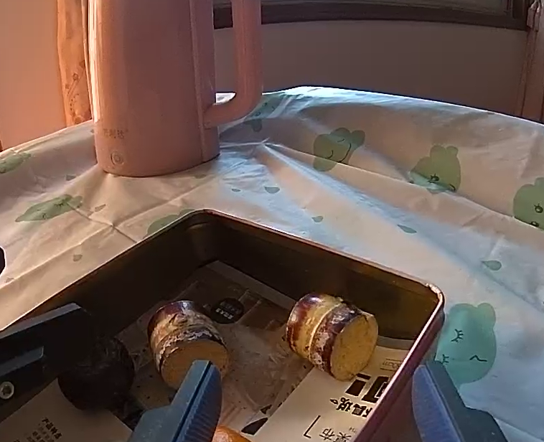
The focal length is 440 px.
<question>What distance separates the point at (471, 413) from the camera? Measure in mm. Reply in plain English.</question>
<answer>From where the picture was taken, the point at (471, 413) is about 85 mm away.</answer>
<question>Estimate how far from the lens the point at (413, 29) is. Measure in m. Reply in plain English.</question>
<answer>Relative to the camera, the point at (413, 29) sits at a depth of 1.480 m.</answer>
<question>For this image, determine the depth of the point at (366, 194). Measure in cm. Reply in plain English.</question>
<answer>The camera is separated from the point at (366, 194) by 34.3 cm.</answer>
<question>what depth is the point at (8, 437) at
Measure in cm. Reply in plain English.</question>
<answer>Measured from the camera, the point at (8, 437) is 16.2 cm away.</answer>
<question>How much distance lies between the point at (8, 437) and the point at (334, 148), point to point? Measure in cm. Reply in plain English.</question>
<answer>The actual distance between the point at (8, 437) and the point at (334, 148) is close to 33.6 cm.</answer>
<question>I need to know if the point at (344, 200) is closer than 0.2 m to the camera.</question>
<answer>no</answer>
